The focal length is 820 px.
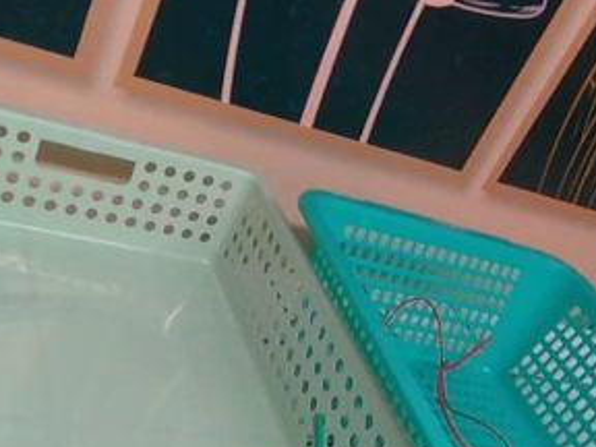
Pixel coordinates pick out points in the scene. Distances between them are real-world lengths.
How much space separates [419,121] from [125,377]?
345mm

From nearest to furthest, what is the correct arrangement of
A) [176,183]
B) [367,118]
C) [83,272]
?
1. [83,272]
2. [176,183]
3. [367,118]

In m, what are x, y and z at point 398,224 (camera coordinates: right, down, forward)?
(0.071, 0.002, 0.594)

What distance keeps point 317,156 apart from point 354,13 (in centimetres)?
11.7

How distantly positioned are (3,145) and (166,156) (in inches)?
4.31

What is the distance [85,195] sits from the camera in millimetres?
567

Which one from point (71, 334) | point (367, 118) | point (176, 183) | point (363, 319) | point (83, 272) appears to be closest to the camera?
point (363, 319)

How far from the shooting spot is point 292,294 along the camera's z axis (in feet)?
1.71

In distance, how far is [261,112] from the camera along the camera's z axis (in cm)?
63.8

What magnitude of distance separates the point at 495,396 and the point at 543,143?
9.56 inches

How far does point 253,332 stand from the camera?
55.5 centimetres

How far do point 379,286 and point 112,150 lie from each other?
0.22 m

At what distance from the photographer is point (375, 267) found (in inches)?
23.71

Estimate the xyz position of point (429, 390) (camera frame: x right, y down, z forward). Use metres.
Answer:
(0.099, 0.126, 0.612)

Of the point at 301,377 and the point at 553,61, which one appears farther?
the point at 553,61

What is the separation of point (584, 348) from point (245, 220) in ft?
0.89

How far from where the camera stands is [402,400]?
1.302ft

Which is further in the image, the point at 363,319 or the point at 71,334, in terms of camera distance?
the point at 71,334

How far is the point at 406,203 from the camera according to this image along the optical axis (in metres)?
0.74

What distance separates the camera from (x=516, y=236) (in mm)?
809

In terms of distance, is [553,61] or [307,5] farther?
[553,61]

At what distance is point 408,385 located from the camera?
40.1cm

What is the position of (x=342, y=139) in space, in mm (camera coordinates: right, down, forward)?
(35, -66, 676)
